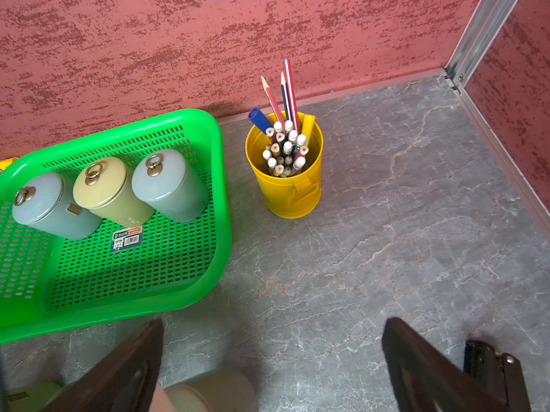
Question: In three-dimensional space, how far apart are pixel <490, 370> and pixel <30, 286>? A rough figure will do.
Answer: Around 60 centimetres

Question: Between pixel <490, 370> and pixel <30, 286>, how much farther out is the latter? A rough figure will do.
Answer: Around 12 centimetres

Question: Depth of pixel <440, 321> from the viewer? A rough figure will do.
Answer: Around 28 centimetres

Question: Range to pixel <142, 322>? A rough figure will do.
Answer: Around 33 centimetres

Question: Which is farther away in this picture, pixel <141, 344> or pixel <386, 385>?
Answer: Pixel <386, 385>

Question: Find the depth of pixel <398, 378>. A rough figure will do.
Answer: Around 9 centimetres

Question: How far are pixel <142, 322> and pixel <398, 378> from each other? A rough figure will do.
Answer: Around 35 centimetres

